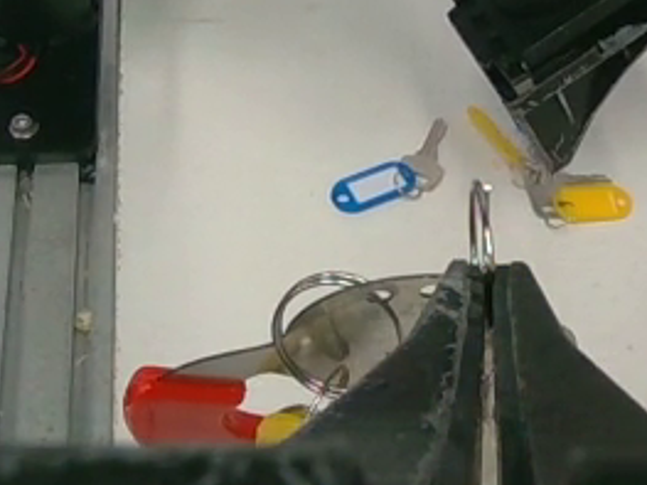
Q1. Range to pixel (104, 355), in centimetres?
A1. About 47.1 cm.

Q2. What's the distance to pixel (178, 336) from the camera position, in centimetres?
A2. About 47.6 cm.

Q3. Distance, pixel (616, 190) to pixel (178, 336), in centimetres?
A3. About 25.0 cm.

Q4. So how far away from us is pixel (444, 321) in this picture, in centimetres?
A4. About 11.5 cm.

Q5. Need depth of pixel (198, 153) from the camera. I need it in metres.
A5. About 0.534 m.

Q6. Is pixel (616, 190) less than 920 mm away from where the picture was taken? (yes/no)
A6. Yes.

